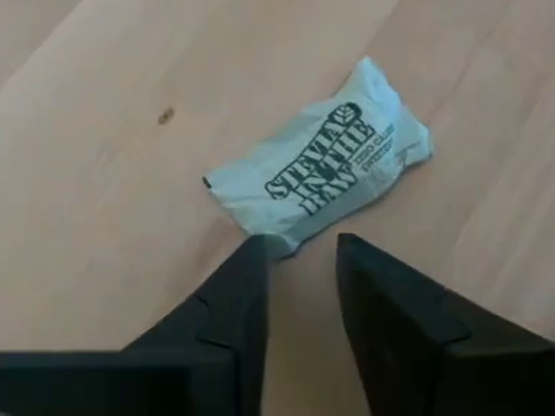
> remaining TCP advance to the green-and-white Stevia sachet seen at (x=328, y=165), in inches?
0.5 in
